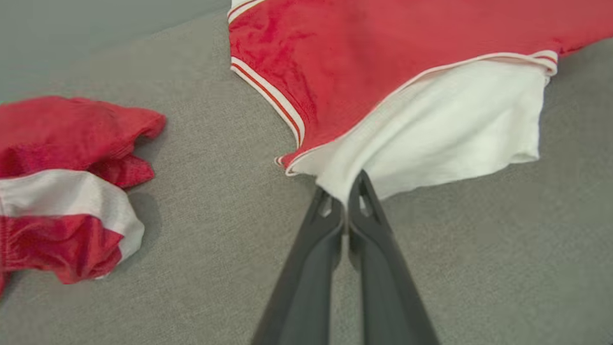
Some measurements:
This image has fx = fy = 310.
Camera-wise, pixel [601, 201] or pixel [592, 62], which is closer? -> pixel [601, 201]
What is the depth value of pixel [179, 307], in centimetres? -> 26.7
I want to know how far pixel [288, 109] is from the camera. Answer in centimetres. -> 30.8
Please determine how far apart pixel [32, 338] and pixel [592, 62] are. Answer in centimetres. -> 61.7
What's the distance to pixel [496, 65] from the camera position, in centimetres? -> 13.9
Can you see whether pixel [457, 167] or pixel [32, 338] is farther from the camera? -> pixel [32, 338]
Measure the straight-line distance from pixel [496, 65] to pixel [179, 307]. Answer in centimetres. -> 28.3
